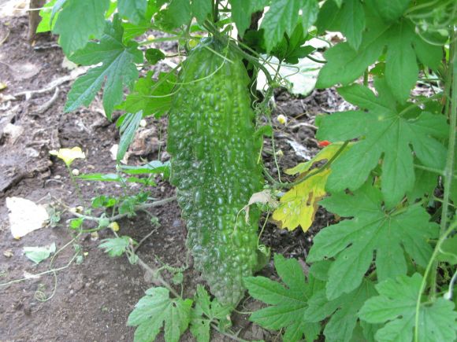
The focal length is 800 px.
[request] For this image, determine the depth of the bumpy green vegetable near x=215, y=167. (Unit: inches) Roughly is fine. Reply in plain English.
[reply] From the viewpoint of this photo, the bumpy green vegetable near x=215, y=167 is 30 in away.
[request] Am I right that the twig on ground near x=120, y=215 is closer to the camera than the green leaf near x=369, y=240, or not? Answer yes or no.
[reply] No
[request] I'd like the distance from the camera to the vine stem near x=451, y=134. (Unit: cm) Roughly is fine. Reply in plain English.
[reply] Relative to the camera, the vine stem near x=451, y=134 sits at a depth of 63 cm.
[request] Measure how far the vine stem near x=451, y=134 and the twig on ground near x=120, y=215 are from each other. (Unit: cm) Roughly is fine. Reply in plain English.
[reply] The vine stem near x=451, y=134 and the twig on ground near x=120, y=215 are 42 cm apart.
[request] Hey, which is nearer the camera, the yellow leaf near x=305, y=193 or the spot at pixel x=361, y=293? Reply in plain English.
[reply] Of the yellow leaf near x=305, y=193 and the spot at pixel x=361, y=293, the camera is closer to the spot at pixel x=361, y=293.
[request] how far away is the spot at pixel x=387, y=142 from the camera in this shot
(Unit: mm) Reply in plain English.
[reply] Measured from the camera, the spot at pixel x=387, y=142 is 651 mm away.
